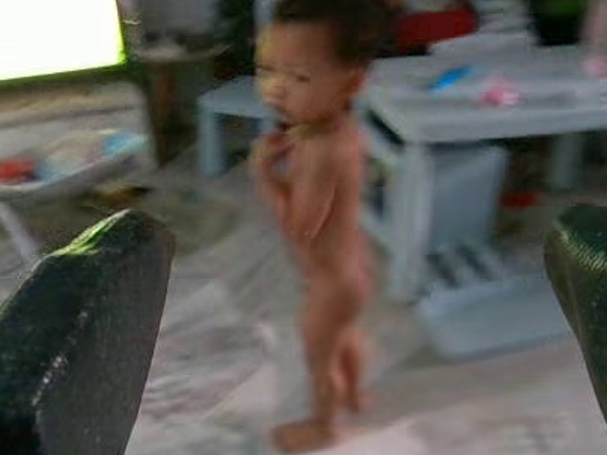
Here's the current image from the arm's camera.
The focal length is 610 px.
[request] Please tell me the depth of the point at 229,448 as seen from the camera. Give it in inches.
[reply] 42.8in.
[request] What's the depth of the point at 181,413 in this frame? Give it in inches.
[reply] 45.5in.
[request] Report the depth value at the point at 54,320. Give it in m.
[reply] 0.066m.
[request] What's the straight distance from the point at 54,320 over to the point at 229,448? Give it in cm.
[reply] 109.1cm.
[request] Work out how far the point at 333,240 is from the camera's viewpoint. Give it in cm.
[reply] 88.2cm.
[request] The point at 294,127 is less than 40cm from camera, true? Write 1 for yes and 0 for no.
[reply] 0
